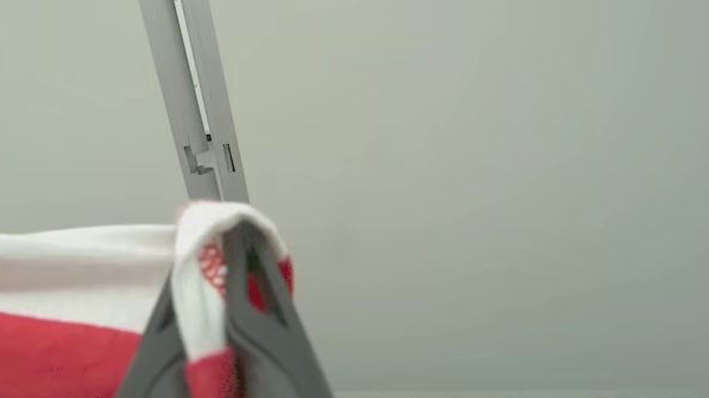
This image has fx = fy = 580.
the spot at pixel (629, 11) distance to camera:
61.3 centimeters.
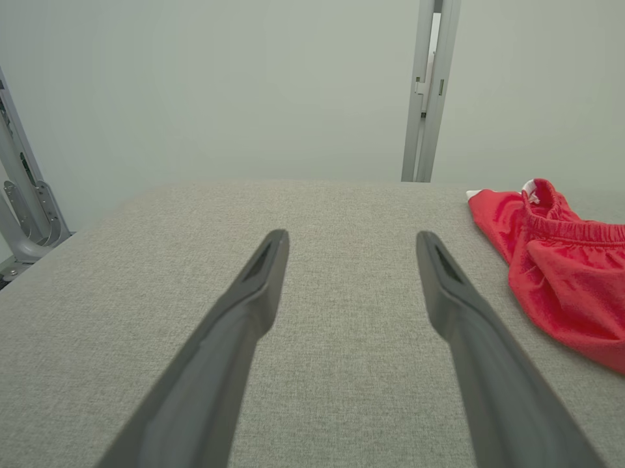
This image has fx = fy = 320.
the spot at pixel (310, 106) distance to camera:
76.3 centimeters.
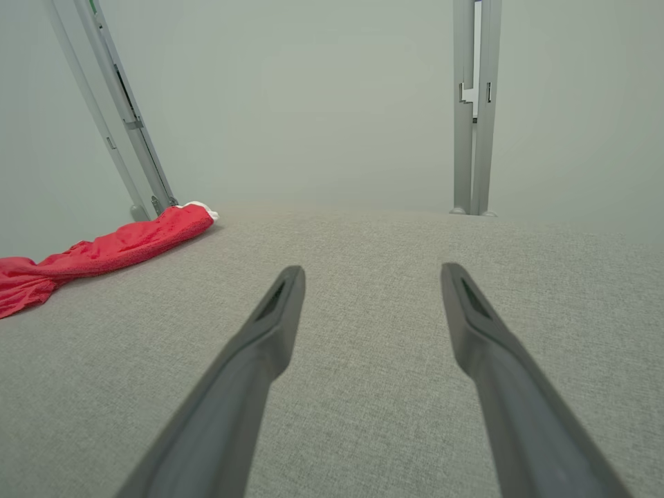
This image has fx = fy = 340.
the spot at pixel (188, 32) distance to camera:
90.1 centimeters.
